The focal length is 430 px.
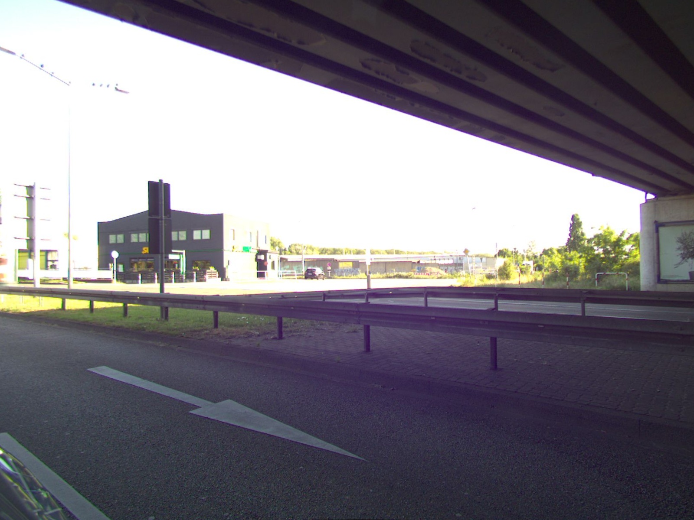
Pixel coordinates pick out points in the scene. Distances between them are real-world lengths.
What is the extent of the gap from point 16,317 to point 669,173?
25.8 m

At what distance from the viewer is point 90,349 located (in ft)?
27.1

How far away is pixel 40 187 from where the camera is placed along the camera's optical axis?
853 inches

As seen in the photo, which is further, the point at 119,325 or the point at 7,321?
the point at 7,321

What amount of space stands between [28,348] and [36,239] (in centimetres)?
1578

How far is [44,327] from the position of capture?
11.7m

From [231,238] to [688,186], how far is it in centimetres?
4194

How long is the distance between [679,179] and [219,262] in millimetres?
41299

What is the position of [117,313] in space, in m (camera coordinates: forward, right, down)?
(13.24, -6.89, 1.56)

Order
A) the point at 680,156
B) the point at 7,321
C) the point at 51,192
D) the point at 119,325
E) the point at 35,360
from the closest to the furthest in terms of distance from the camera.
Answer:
1. the point at 35,360
2. the point at 119,325
3. the point at 7,321
4. the point at 680,156
5. the point at 51,192

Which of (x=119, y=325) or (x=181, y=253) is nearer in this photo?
(x=119, y=325)

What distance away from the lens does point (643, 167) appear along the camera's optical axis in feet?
54.3

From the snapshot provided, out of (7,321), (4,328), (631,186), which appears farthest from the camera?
(631,186)

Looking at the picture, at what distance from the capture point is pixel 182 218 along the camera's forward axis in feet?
164

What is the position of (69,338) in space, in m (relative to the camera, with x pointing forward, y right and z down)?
(9.73, -6.10, 1.68)

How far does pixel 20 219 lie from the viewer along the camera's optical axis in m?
21.1

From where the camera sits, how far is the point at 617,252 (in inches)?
1880

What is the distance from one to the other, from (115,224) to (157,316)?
4726 centimetres

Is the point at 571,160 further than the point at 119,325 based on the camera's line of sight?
Yes

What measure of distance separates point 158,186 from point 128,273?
138 ft

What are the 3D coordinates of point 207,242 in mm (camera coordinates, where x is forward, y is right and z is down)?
(48832, -15532, -1844)

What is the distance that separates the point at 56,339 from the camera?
9618 mm

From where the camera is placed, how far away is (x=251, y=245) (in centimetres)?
5385
